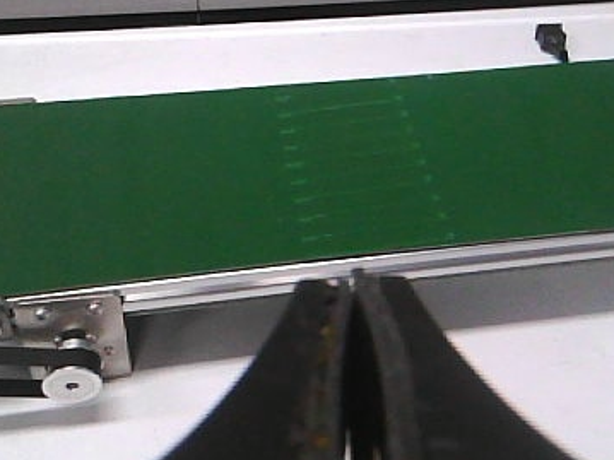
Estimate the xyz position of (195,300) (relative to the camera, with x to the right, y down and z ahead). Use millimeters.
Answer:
(-55, 35, 430)

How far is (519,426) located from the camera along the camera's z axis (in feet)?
0.265

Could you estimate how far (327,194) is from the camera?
1.504 feet

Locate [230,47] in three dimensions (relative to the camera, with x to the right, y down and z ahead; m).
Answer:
(-0.062, -0.147, 0.669)

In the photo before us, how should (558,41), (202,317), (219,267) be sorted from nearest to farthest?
(219,267), (202,317), (558,41)

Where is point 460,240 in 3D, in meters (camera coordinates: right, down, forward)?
(0.080, 0.005, 0.436)

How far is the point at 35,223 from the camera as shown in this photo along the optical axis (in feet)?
1.454

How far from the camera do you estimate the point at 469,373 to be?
91mm

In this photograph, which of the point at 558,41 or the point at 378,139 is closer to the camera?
the point at 378,139

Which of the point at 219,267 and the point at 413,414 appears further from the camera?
the point at 219,267

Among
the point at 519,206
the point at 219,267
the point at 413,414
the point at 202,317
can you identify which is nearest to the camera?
the point at 413,414

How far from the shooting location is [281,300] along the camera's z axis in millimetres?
498

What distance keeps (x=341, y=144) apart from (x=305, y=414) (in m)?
0.408

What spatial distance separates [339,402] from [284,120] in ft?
1.366

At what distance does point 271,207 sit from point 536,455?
0.379 meters

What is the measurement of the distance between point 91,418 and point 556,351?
25.1 cm

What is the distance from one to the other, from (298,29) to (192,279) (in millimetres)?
332

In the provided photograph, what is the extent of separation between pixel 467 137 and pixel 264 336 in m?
0.164

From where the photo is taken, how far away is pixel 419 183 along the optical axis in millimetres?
463

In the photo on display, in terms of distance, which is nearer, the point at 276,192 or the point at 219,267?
the point at 219,267

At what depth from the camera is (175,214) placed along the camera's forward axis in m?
0.447

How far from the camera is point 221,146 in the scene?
1.587 ft

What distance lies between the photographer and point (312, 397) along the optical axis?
87 millimetres
